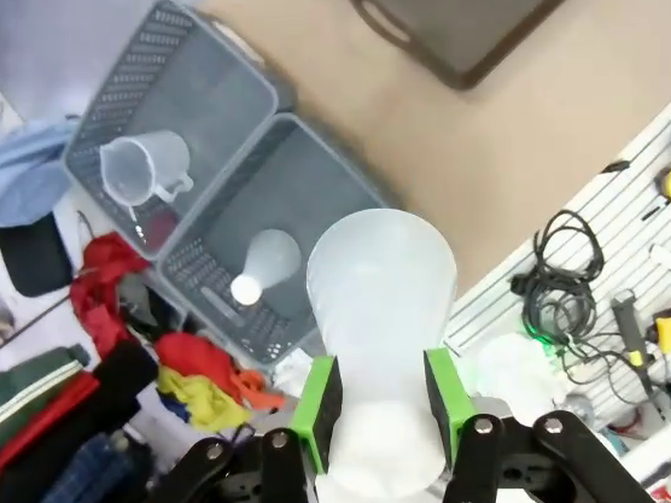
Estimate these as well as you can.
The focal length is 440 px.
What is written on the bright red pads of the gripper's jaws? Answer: The pads are green, not red, and no writing is visible on them.
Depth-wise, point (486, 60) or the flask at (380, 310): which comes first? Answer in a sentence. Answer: The flask at (380, 310) is closer to the camera.
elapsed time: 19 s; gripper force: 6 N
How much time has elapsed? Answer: 19 s
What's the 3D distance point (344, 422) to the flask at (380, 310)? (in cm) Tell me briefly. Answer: approx 5.4 centimetres
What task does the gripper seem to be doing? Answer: It seems to be moving a translucent, flask-shaped container near the grey baskets.
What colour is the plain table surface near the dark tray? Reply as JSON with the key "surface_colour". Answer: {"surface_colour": "tan"}
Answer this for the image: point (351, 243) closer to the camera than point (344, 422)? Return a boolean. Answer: False
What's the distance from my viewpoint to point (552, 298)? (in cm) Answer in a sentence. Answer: Point (552, 298) sits about 75.5 centimetres away.
